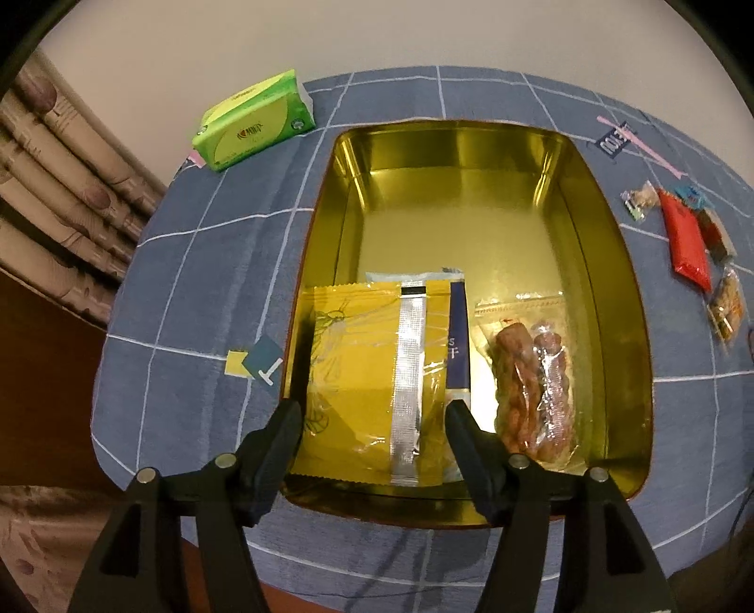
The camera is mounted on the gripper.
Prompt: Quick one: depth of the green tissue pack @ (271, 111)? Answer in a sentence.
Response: The green tissue pack @ (271, 111) has a depth from the camera of 23.0 cm.

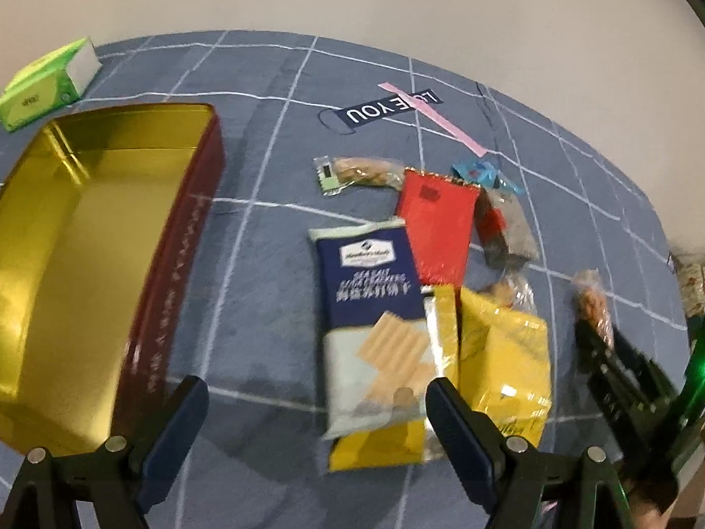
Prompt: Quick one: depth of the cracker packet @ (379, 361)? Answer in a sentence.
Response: The cracker packet @ (379, 361) has a depth from the camera of 14.4 cm.

